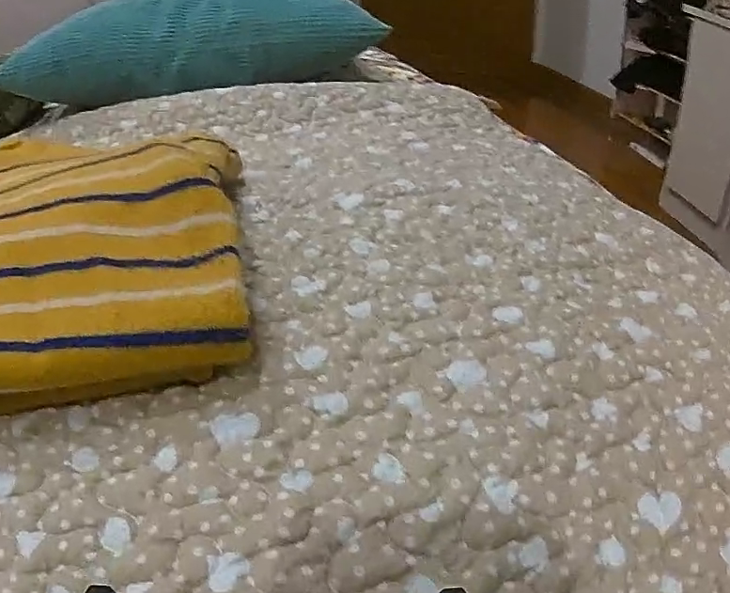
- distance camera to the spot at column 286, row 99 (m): 0.52
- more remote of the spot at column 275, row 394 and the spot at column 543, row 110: spot at column 543, row 110
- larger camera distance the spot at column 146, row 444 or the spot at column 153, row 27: spot at column 153, row 27
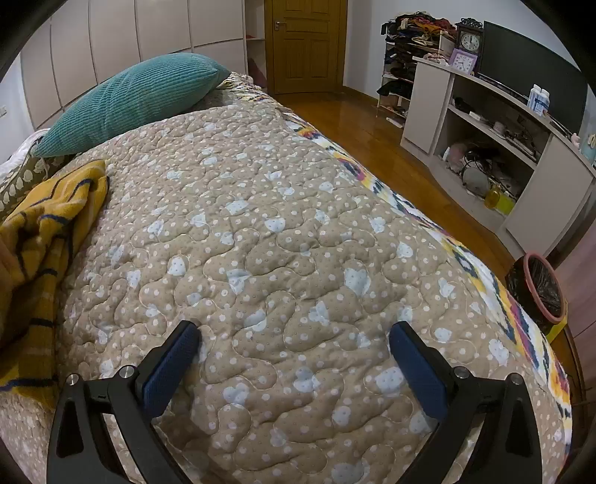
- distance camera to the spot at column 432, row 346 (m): 0.09
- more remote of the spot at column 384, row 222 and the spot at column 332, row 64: spot at column 332, row 64
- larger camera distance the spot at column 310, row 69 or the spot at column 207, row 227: spot at column 310, row 69
